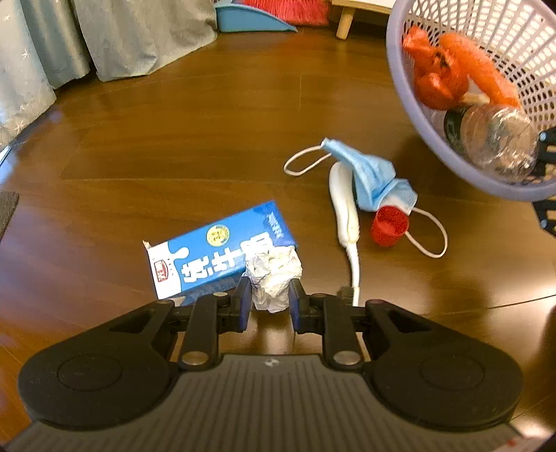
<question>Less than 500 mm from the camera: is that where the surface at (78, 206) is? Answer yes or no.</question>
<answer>yes</answer>
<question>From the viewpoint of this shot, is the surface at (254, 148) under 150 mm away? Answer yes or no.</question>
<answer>no</answer>
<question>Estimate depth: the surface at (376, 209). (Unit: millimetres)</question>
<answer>232 mm</answer>
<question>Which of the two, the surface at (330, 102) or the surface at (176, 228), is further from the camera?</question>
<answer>the surface at (330, 102)</answer>
